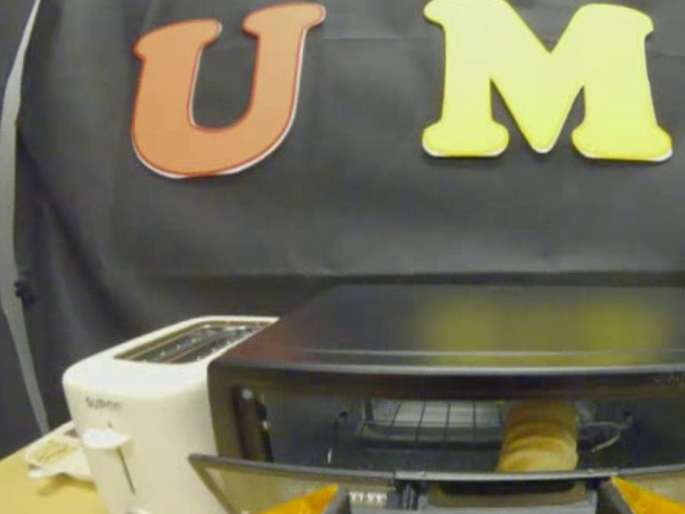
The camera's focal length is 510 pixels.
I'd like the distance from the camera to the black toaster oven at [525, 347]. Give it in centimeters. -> 22.6 centimeters
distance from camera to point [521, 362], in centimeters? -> 20.3 centimeters
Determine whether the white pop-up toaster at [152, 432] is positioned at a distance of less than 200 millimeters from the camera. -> no
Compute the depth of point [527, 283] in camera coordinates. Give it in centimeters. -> 60.5 centimeters
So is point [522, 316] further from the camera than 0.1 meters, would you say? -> yes
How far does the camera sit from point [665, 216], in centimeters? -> 57.2 centimeters
